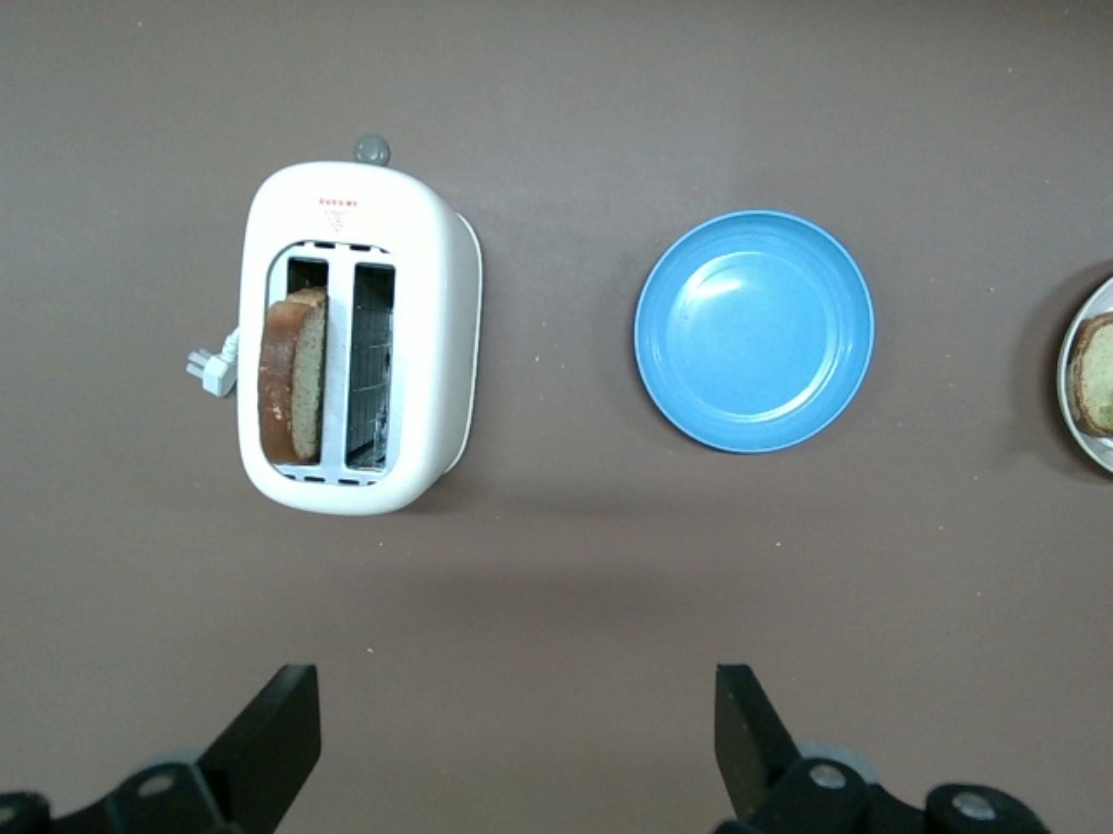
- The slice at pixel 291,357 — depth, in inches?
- Approximately 14.6 in.
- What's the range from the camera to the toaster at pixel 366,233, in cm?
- Its depth is about 40.2 cm.
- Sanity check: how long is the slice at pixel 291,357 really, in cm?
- Around 10.2 cm, longest side.
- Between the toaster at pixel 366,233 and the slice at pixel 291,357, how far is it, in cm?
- Approximately 8.9 cm.
